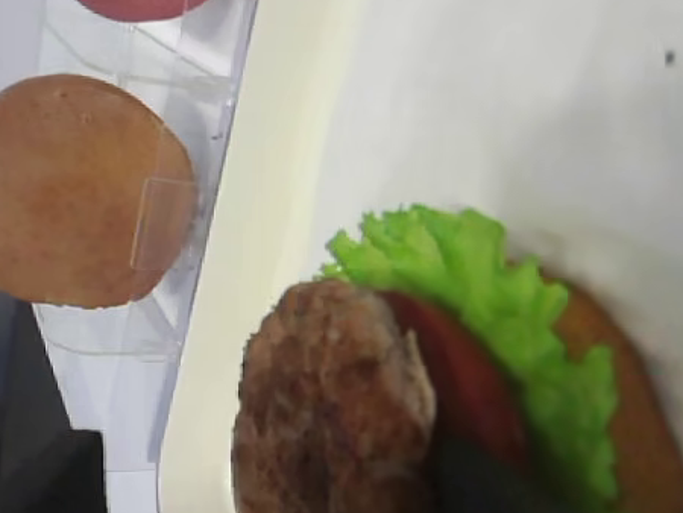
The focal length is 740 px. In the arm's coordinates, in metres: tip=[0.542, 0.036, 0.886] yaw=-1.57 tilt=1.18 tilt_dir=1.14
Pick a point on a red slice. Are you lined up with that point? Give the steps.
Red slice: at (466, 395)
Going straight down, the gripper lands at: (341, 465)
Offset right in the picture ≈ 0.011 m
Offset up in the picture ≈ 0.013 m
Picture right, in the arm's axes = (cos(yaw), sin(yaw)) = (cos(-1.57), sin(-1.57)) = (0.001, -1.000)
Picture up, in the arm's axes = (-sin(yaw), cos(yaw)) = (1.000, 0.001)
Move = offset right · picture right + offset up · picture up = 0.011 · (0.001, -1.000) + 0.013 · (1.000, 0.001) = (0.013, -0.011) m
New position = tip + move = (0.542, 0.036) + (0.013, -0.011) = (0.555, 0.025) m
Distance to move = √(0.013² + (-0.011)²) = 0.017 m
Lined up (within 0.02 m)? 0.017 < 0.02, so yes
